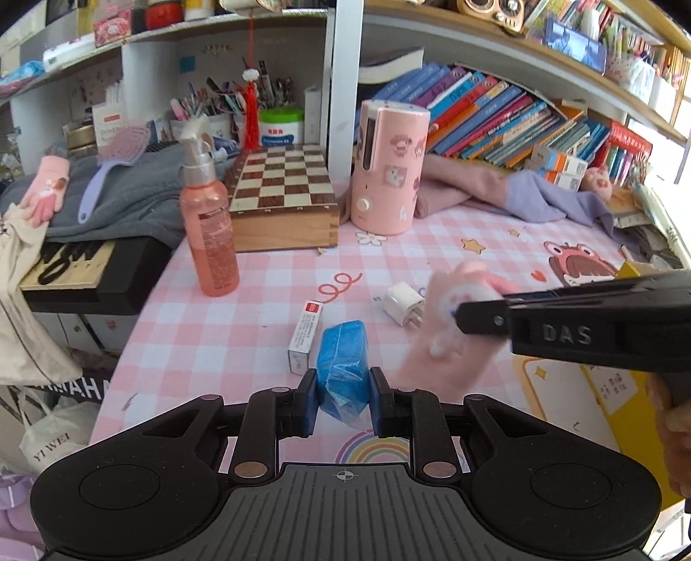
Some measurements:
Prompt: Distance of the pink cylinder appliance at (389,168) from the lens? Use m.
Response: 0.346 meters

Prompt: Does the camera see the blue plastic packet at (341,360) from a shorter distance than the wooden chessboard box at (285,196)? Write 1 for yes and 0 for no.
Response: 1

Prompt: What's the additional depth of the point at (300,210) compared with the white charger plug at (404,304)? Use m.
Response: 0.060 meters

Prompt: Figure out whether the point at (595,260) or the point at (474,389) is nearer the camera.
Response: the point at (474,389)

Prompt: What's the range from the camera to the pink spray bottle at (210,229)? Use m.
Response: 0.252 meters

